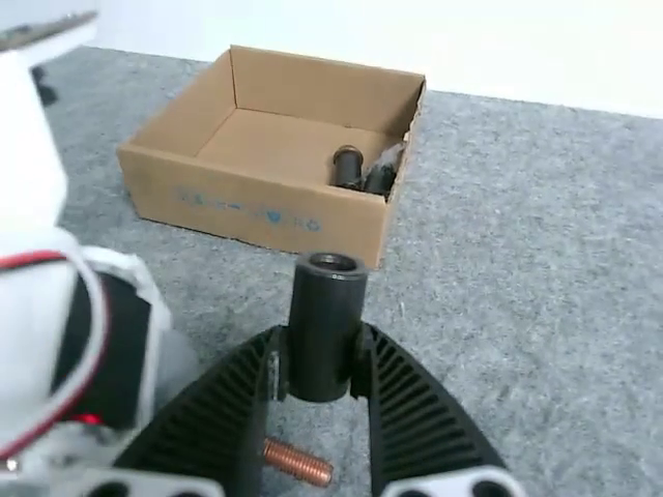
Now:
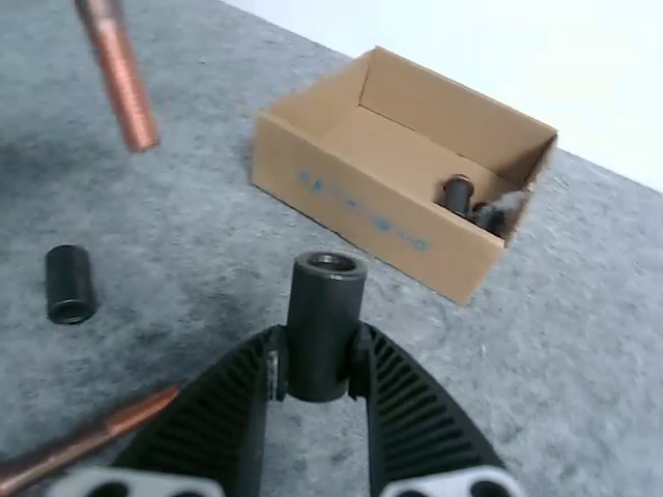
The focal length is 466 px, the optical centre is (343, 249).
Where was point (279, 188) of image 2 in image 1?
[167, 214]
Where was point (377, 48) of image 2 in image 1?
[232, 46]
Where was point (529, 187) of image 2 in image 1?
[404, 138]
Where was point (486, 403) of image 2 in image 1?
[414, 354]
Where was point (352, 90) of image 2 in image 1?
[223, 95]
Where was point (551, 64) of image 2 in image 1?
[407, 14]
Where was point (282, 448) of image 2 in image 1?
hidden
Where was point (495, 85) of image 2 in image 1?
[364, 49]
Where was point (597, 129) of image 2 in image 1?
[470, 63]
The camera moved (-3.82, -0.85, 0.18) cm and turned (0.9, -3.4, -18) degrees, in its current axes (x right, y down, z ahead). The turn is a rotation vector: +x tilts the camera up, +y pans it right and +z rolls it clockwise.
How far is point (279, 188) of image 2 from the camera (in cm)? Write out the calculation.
Match in image 1: (167, 214)
Lens distortion: small
With the camera's turn undone = (167, 214) rotated by (-0.9, 3.4, 18) degrees = (216, 175)
Disparity in x = 216 - 279 = -63 px
Pixels from centre = 216 - 343 = -127 px
Depth = (focal length * move right - pixels from centre * move ahead) / disparity = (466 * (-3.82) - (-127) * 0.18) / (-63) = (-1780.12 - (-22.86)) / (-63) = -1757.26 / (-63) = 27.9 cm
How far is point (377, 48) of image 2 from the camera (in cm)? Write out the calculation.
Match in image 1: (232, 46)
Lens distortion: small
With the camera's turn undone = (232, 46) rotated by (-0.9, 3.4, 18) degrees = (327, 36)
Disparity in x = 327 - 377 = -50 px
Pixels from centre = 327 - 343 = -16 px
Depth = (focal length * move right - pixels from centre * move ahead) / disparity = (466 * (-3.82) - (-16) * 0.18) / (-50) = (-1780.12 - (-2.88)) / (-50) = -1777.24 / (-50) = 35.5 cm
